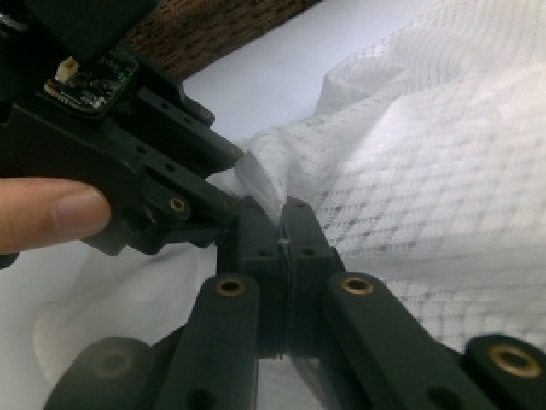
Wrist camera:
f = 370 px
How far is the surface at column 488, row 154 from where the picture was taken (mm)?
It's 152 millimetres away.

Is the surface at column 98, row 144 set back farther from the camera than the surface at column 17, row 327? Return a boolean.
false

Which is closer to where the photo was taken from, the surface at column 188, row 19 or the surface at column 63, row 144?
Closer: the surface at column 63, row 144

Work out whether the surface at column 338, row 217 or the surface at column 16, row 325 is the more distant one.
The surface at column 16, row 325, it's more distant.

